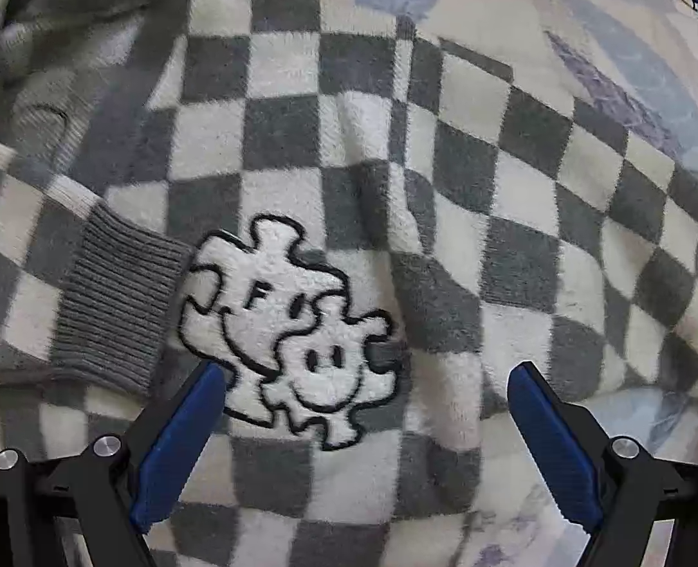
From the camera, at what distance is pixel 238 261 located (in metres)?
0.202

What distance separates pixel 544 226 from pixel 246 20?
0.755 ft

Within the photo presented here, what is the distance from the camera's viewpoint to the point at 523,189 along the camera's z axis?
220mm

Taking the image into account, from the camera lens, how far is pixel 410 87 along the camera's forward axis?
211mm

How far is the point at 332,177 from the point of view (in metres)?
0.210

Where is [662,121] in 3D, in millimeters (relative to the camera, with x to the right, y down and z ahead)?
(286, -144, 252)

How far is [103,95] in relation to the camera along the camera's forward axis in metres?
0.205

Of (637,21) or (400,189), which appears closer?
(400,189)

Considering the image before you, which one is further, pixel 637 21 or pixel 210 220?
pixel 637 21

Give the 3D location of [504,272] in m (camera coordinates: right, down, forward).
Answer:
(0.084, -0.005, 0.202)

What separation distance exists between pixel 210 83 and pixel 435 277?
0.175m

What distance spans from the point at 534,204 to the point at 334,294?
133mm

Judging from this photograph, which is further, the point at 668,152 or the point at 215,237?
the point at 668,152

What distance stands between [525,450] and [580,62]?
0.300 metres

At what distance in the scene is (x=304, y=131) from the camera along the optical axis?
21.0 centimetres

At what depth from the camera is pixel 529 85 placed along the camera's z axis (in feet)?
0.726

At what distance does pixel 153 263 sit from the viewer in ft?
0.643

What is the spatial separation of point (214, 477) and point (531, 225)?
23.0 cm

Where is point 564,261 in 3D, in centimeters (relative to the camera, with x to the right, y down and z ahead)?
(12.3, -1.1, 20.3)

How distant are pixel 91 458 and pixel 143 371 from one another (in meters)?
0.129

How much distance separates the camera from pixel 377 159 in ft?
0.647
